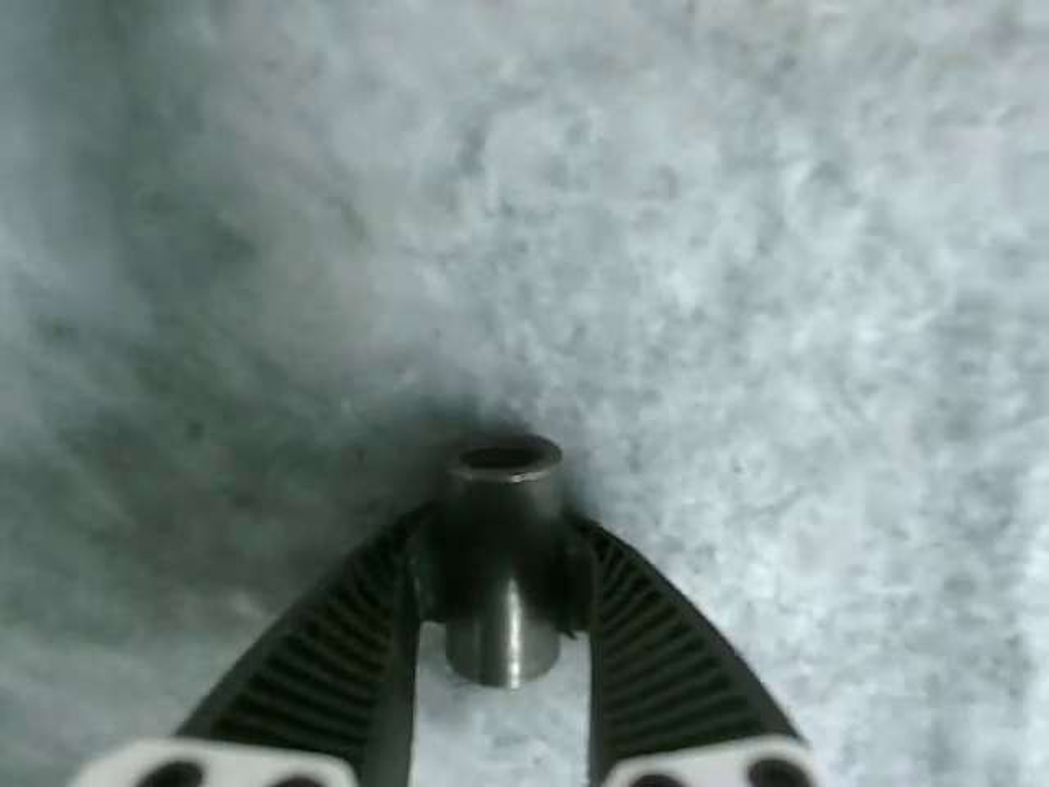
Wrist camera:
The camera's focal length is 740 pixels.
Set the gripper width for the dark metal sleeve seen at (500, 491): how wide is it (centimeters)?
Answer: 1.7 cm
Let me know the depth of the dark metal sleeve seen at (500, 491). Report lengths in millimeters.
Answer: 97 mm
